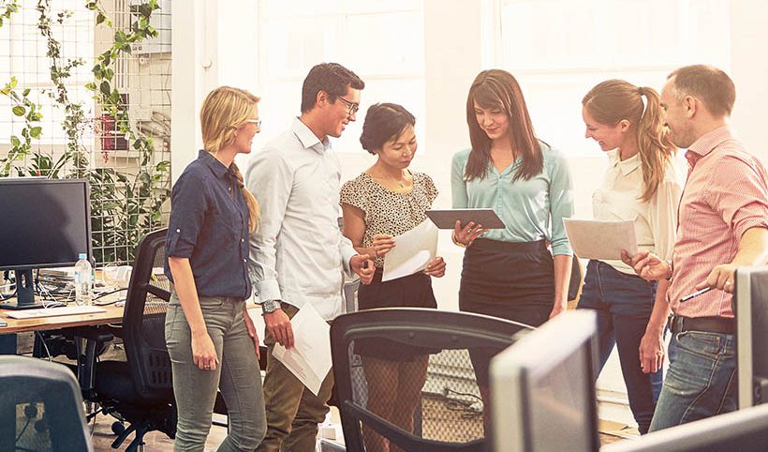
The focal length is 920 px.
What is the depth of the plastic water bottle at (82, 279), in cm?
403.5
